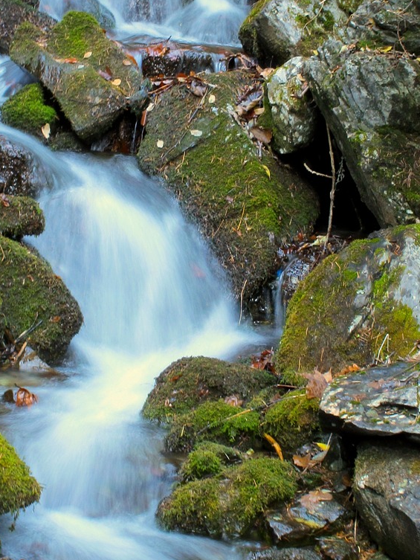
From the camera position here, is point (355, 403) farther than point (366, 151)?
No

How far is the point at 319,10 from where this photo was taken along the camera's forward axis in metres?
7.67

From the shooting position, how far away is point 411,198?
20.6 ft

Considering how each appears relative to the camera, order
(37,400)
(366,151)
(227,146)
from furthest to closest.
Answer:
(227,146), (366,151), (37,400)

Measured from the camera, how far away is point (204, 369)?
17.9 feet

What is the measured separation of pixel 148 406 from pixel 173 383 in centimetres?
23

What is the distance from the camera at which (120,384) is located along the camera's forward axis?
5999 mm

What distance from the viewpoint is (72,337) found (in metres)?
6.26

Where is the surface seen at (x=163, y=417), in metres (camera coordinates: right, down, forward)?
(-0.31, 0.91, 5.29)

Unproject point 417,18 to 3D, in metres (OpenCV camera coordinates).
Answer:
(1.73, -2.17, 6.31)

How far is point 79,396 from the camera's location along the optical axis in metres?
5.63

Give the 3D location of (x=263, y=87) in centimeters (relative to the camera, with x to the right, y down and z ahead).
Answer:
(56, -202, 801)

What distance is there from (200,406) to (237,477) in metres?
0.83

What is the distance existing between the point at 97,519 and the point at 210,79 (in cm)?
512

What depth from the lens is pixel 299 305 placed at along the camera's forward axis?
5781 millimetres

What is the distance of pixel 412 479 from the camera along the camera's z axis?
398 cm

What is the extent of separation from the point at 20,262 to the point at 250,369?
6.50 feet

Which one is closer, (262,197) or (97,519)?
(97,519)

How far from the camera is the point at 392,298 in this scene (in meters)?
5.24

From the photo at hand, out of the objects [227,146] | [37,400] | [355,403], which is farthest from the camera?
[227,146]

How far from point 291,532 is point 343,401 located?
0.73 m

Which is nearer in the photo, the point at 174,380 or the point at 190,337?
the point at 174,380

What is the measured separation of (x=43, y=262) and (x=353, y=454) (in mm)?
3005
